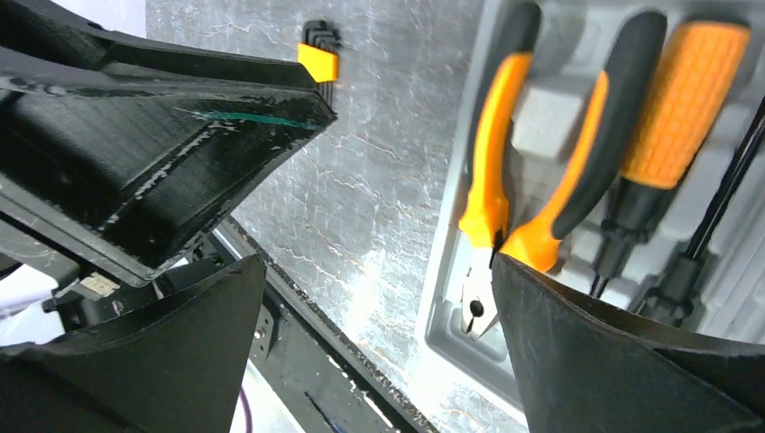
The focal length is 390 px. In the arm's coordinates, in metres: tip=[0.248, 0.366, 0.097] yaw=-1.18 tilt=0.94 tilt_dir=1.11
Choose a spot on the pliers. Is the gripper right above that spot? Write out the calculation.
Pliers: at (529, 245)
Going straight down, the gripper lands at: (459, 231)
Gap right in the image ≈ 0.037 m
Gap up in the image ≈ 0.001 m
Image right, in the arm's axes = (cos(yaw), sin(yaw)) = (cos(-1.18), sin(-1.18)) = (0.381, -0.925)
Image up, in the arm's axes = (-sin(yaw), cos(yaw)) = (0.925, 0.381)
Move = gap right · image right + gap up · image up = 0.037 · (0.381, -0.925) + 0.001 · (0.925, 0.381) = (0.015, -0.034) m
Goal = tip + move = (0.248, 0.366) + (0.015, -0.034) = (0.263, 0.332) m
Distance to move = √(0.015² + (-0.034)²) = 0.037 m
Lined up (within 0.02 m)? 0.037 ≥ 0.02, so no
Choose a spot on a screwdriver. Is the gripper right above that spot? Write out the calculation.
Screwdriver: at (702, 56)
Going straight down, the gripper lands at: (459, 231)
Gap right in the image ≈ 0.084 m
Gap up in the image ≈ 0.072 m
Image right, in the arm's axes = (cos(yaw), sin(yaw)) = (cos(-1.18), sin(-1.18)) = (0.381, -0.925)
Image up, in the arm's axes = (-sin(yaw), cos(yaw)) = (0.925, 0.381)
Move = gap right · image right + gap up · image up = 0.084 · (0.381, -0.925) + 0.072 · (0.925, 0.381) = (0.099, -0.050) m
Goal = tip + move = (0.248, 0.366) + (0.099, -0.050) = (0.347, 0.316) m
Distance to move = √(0.099² + (-0.050)²) = 0.111 m
Lined up (within 0.02 m)? 0.111 ≥ 0.02, so no
